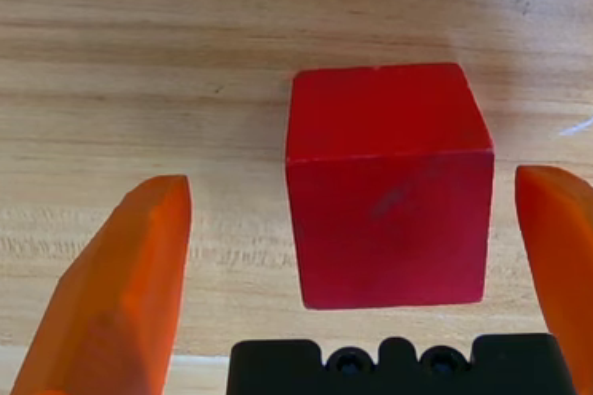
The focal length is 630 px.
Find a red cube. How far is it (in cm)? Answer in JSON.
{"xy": [391, 183], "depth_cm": 12.1}
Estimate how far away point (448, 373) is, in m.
0.08
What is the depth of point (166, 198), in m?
0.12
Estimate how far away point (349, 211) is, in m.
0.12
